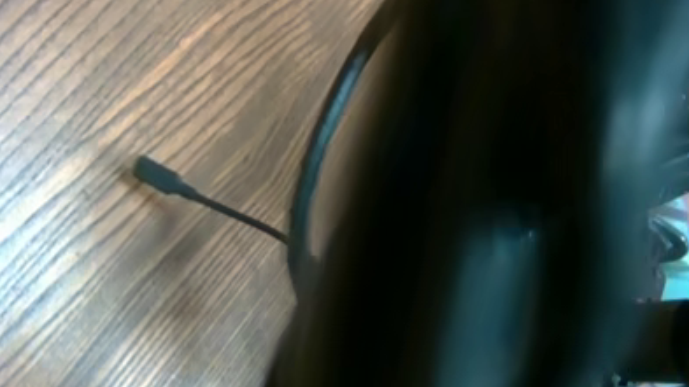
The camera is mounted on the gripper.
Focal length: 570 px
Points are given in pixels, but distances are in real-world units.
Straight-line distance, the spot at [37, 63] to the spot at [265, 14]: 148 mm.
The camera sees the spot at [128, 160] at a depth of 309 mm.
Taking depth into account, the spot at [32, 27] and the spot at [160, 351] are 183 mm apart.
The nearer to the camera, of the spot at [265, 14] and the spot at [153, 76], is the spot at [153, 76].
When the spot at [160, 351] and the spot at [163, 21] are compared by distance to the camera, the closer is the spot at [160, 351].
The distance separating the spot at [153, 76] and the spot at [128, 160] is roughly 54 mm.
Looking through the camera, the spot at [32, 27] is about 298 mm away.
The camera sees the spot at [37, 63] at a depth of 296 mm.
